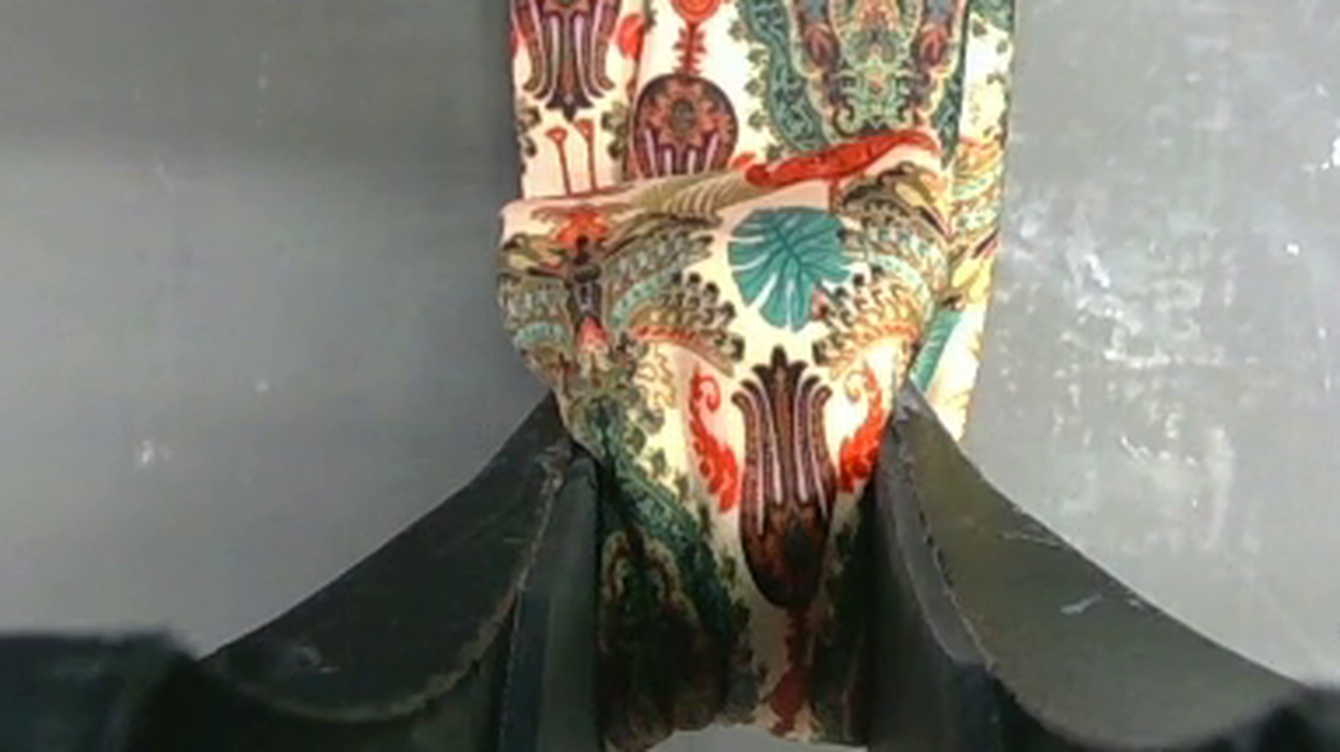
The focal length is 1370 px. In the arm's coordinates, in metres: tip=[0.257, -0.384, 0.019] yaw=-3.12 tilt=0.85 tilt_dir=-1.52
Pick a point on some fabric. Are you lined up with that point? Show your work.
Fabric: pixel (764, 89)
Going straight down, the gripper lands at: (740, 405)
Offset right in the picture ≈ 0.004 m
Offset up in the picture ≈ 0.033 m
Picture right, in the arm's axes = (cos(yaw), sin(yaw)) = (cos(-3.12), sin(-3.12)) = (-1.000, -0.022)
Picture up, in the arm's axes = (-sin(yaw), cos(yaw)) = (0.022, -1.000)
Move = offset right × picture right + offset up × picture up = 0.004 × (-1.000, -0.022) + 0.033 × (0.022, -1.000) = (-0.003, -0.033) m
Goal = tip + move = (0.257, -0.384) + (-0.003, -0.033) = (0.254, -0.417) m
Length of the move = √((-0.003)² + (-0.033)²) = 0.033 m
Lined up (within 0.02 m)? 0.033 ≥ 0.02, so no
